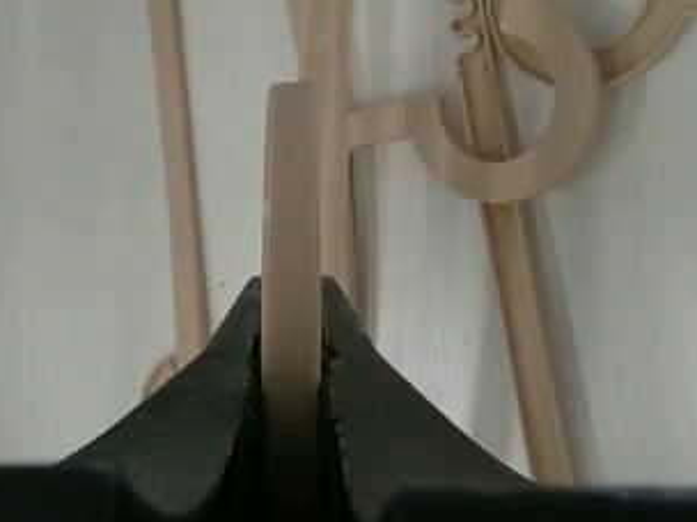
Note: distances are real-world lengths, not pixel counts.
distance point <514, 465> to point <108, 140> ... 0.273 m
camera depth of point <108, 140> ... 0.482 m
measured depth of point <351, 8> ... 0.390 m
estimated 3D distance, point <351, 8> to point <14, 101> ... 0.246 m
